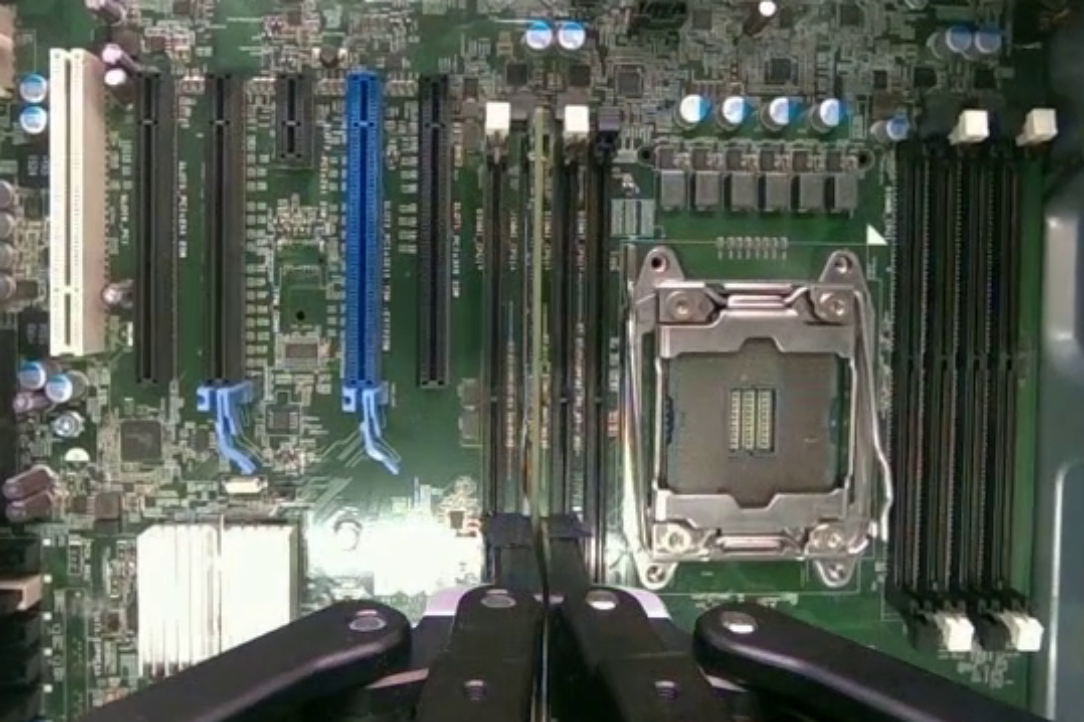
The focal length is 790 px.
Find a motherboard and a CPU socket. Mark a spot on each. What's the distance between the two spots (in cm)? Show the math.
Motherboard: pixel (379, 252), depth: about 23.6 cm
CPU socket: pixel (755, 461), depth: about 24.0 cm
Difference across the image: about 13.0 cm
Depth difference = 24.0 - 23.6 = 0.4 cm
Total distance = sqrt(difference across the image^2 + depth difference^2) = sqrt(13.0^2 + 0.4^2) = 13.0 cm
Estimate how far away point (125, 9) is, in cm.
23.4
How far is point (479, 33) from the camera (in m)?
0.237
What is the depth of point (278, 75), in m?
0.231
